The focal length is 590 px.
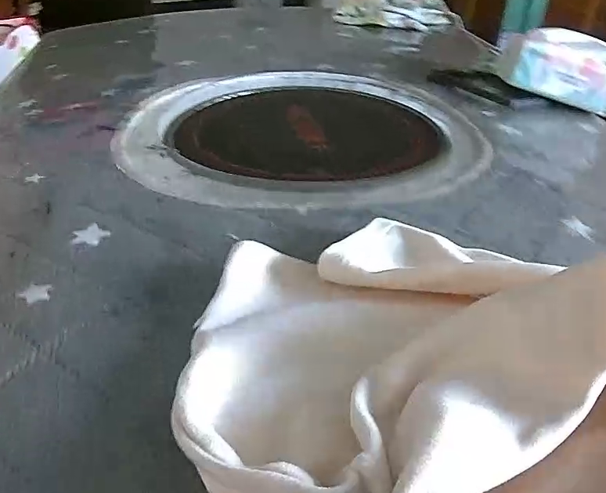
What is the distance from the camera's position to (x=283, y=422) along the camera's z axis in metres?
0.20

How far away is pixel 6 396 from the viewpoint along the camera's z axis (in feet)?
0.77

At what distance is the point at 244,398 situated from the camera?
21.1 cm

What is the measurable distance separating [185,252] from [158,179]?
10.1cm

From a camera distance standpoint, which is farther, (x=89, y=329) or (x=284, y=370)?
(x=89, y=329)

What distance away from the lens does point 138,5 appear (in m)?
4.01

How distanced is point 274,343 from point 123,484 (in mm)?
82

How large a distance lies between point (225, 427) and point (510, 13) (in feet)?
14.15

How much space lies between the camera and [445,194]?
399 mm

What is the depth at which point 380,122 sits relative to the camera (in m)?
0.51

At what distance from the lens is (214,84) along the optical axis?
596 mm

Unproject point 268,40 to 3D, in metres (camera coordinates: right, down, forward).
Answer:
(-0.055, -0.285, 0.768)

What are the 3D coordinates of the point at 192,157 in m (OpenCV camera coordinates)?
(-0.085, -0.069, 0.439)

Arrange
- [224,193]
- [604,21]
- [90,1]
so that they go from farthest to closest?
[90,1] → [604,21] → [224,193]

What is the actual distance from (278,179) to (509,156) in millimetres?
198

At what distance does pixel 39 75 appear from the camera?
0.67 m

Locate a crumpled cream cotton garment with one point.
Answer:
(472, 375)

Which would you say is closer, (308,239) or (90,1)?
(308,239)
